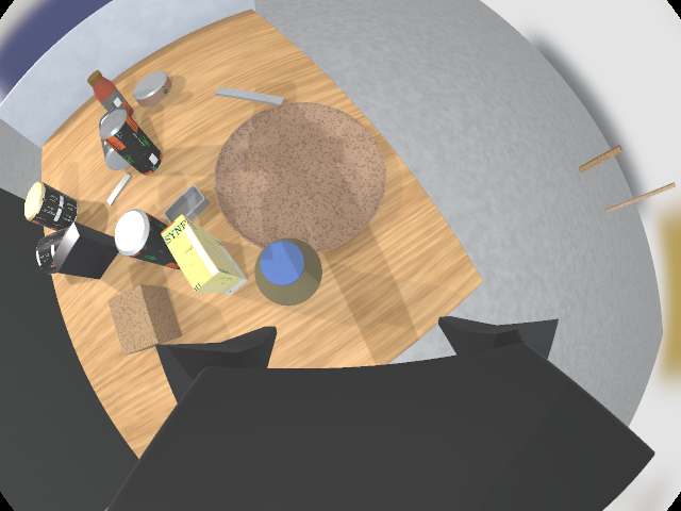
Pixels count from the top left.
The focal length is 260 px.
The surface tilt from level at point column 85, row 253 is 90°.
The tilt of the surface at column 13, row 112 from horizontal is 90°.
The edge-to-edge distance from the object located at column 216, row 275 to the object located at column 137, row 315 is 82 mm.
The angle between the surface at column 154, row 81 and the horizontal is 1°.
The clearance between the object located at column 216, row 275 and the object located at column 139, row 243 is 16 mm.
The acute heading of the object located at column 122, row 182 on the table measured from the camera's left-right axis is 55°.
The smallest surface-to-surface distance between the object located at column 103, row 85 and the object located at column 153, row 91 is 18 mm.
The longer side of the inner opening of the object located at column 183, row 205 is 63 mm.
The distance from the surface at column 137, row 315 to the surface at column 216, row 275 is 154 mm.
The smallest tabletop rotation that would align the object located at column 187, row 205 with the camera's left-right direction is 45°.
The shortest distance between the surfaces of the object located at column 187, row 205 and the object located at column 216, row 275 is 55 mm.
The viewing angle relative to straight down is 12°.
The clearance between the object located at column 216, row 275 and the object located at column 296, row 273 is 36 mm.
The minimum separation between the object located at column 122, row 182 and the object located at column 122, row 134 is 21 mm.
